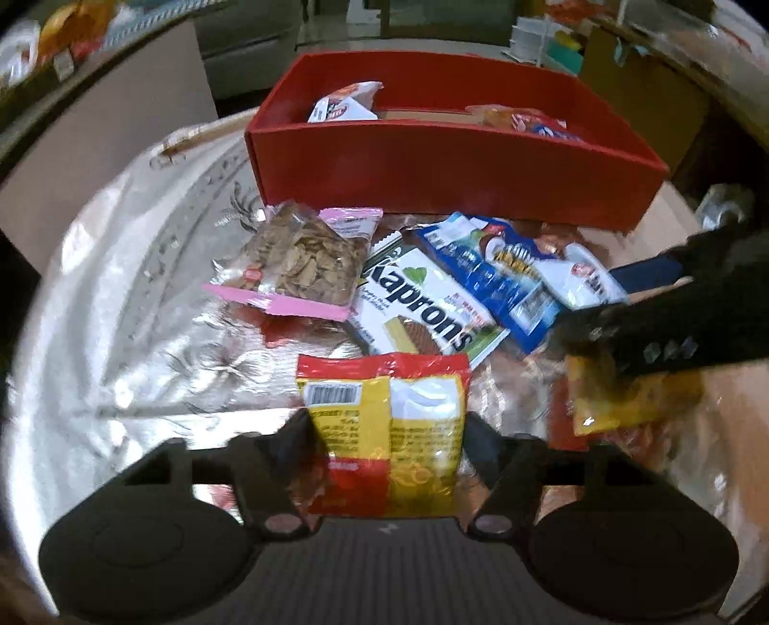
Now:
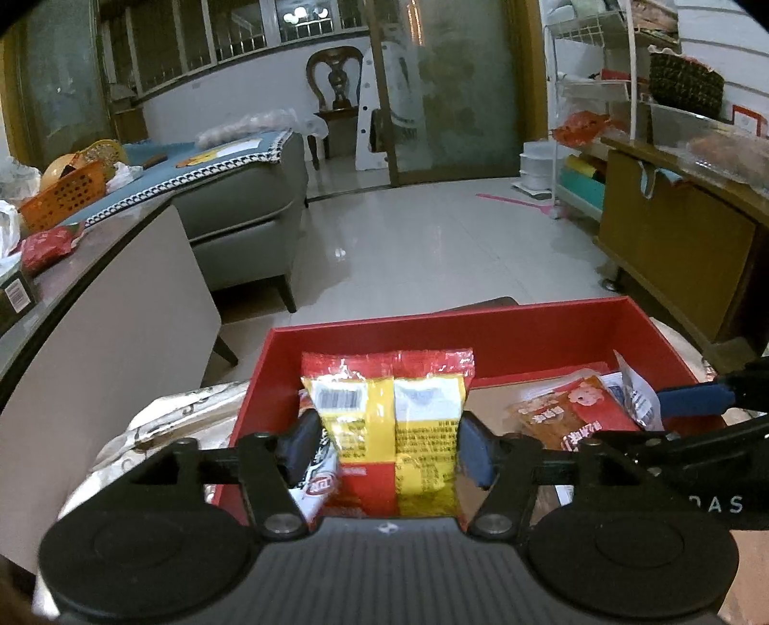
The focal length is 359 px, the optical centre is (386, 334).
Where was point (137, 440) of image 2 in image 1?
[171, 147]
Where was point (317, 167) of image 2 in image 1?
[306, 19]
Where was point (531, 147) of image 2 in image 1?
[524, 21]
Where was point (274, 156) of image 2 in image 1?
out of view
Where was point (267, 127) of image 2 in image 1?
out of view
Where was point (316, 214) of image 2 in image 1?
hidden
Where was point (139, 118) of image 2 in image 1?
out of view
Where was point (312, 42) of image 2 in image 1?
out of view
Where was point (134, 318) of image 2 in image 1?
[157, 93]
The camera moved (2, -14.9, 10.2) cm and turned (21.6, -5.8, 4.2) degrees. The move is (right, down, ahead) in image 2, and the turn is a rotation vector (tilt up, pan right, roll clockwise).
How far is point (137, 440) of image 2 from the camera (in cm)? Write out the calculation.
Same point in image 1: (171, 147)
Lens distortion: too large to triangulate
Depth: about 24.8 cm
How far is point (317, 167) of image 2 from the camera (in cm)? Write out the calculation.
Same point in image 1: (306, 19)
Lens distortion: too large to triangulate
Depth: about 224.4 cm
